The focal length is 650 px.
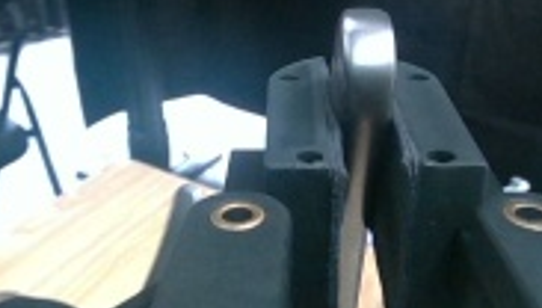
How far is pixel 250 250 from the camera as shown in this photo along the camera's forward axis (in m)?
0.067

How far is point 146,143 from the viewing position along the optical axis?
177.1 centimetres

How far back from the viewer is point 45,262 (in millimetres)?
647

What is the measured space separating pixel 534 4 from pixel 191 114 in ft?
3.277

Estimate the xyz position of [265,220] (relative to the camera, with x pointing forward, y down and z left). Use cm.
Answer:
(7.1, 0.7, 0.1)

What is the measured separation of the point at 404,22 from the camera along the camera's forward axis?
1.390 metres

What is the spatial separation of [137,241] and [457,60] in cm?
91.3

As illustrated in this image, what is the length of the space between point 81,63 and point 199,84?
1.115 ft

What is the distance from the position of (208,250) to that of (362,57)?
36 mm

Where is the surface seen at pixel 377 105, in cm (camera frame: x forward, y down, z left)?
(8.8, -0.7, -1.5)

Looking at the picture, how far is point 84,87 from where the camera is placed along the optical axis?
167.2 centimetres

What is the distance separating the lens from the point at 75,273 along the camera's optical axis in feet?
2.077

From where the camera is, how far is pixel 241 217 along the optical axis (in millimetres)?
74

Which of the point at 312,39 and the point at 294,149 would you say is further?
the point at 312,39

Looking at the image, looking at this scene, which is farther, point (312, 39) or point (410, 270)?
point (312, 39)

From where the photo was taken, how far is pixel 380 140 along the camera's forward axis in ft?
0.296

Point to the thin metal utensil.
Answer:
(356,125)
